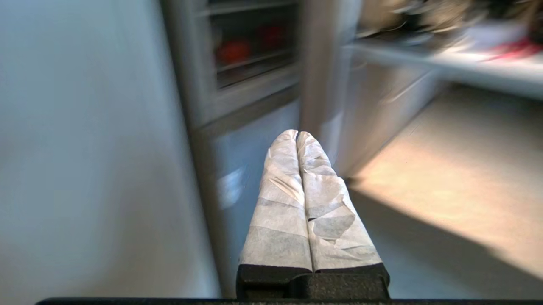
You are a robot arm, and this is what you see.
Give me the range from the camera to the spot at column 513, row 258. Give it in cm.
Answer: 121.2
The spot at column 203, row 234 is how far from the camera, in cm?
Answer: 73.0
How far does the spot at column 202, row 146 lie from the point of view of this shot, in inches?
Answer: 22.2
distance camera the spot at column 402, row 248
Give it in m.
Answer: 1.257
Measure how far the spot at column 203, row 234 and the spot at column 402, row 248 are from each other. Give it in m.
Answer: 0.965
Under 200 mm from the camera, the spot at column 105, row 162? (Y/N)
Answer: N
